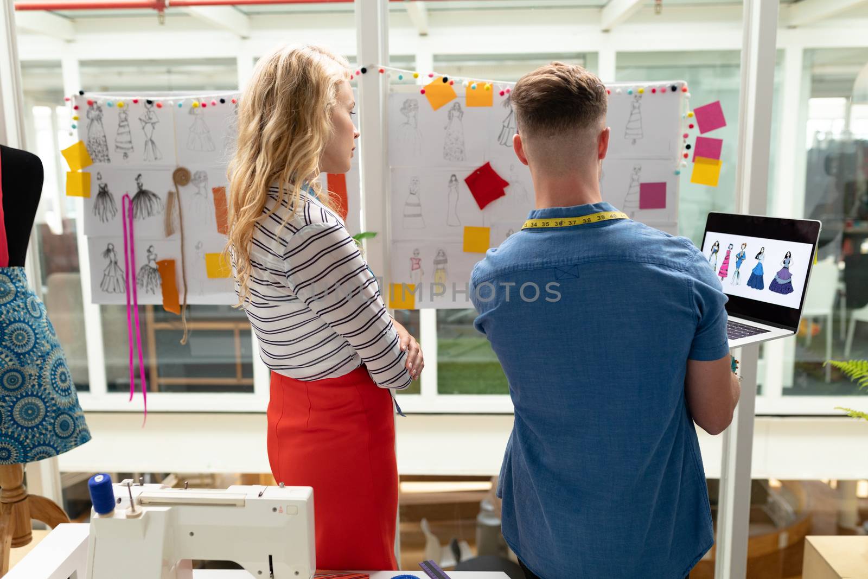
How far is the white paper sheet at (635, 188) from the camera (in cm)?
187.5
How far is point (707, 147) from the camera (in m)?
1.888
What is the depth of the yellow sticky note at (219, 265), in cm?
198.7
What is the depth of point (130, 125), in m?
1.946
